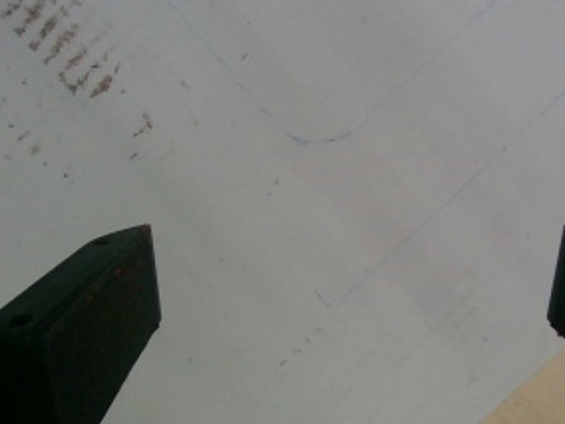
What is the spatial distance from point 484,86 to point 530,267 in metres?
0.12

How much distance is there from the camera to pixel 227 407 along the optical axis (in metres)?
0.27

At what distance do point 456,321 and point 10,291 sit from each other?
0.898 feet

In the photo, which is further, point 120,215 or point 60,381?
point 120,215

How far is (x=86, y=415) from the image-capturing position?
7.0 centimetres

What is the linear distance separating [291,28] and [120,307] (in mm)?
222

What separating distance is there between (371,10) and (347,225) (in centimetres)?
13.1

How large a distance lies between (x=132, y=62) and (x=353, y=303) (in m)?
0.20

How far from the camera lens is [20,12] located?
0.26 metres

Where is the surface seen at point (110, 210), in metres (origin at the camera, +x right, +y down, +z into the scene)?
(-0.102, -0.001, 0.265)

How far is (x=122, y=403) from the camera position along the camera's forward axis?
0.887 ft

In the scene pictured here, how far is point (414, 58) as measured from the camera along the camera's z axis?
259 millimetres

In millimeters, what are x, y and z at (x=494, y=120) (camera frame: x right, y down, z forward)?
(132, -57, 261)

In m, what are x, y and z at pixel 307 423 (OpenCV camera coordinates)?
(0.016, 0.133, 0.270)

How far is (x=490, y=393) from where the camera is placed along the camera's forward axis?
0.27 m

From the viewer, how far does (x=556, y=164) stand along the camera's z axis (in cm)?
26.2

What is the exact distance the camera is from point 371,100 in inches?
10.27

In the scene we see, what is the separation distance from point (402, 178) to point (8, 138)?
235 millimetres

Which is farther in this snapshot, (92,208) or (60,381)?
(92,208)

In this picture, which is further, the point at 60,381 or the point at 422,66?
the point at 422,66

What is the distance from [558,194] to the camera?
0.26 m
